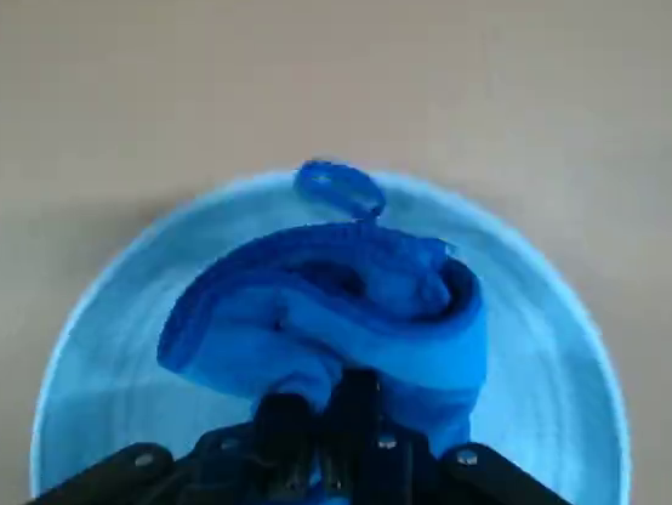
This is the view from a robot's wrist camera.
What's the range from the camera to the plastic plate seen at (556,373)? Roughly is fine. 0.16 m
camera to the bunched blue cloth seen at (337,311) longer than camera to pixel (371,464)? yes
From the camera's point of view, is pixel (284,248) or pixel (650,463) farther away? pixel (650,463)
depth from camera for pixel (637,296)
Roughly is fine. 0.17 m
